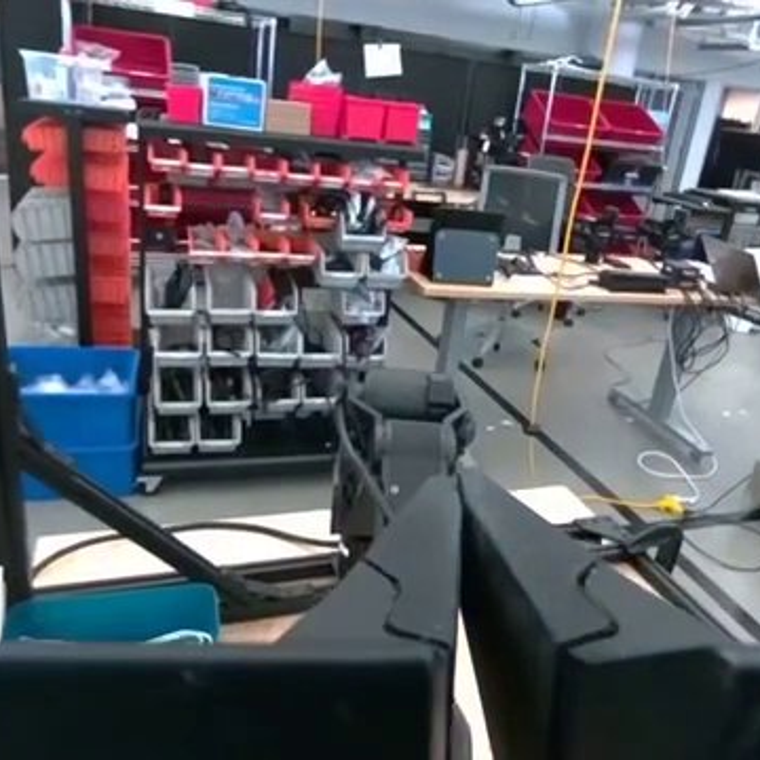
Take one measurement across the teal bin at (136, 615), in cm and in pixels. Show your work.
Real size ≈ 19.2 cm
Edge pixels: (4, 622), (219, 610)
Size in the image = √((219 − 4)² + (622 − 610)²) = 215 px
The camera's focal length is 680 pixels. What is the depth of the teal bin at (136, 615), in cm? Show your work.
Depth = focal length × real size / size in the image = 680 × 19.2 / 215 = 60.7 cm
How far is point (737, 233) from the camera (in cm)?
511.7
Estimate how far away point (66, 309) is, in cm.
264.7
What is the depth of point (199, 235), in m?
2.249
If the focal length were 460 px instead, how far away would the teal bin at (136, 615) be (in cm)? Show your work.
Depth = focal length × real size / size in the image = 460 × 19.2 / 215 = 41.1 cm
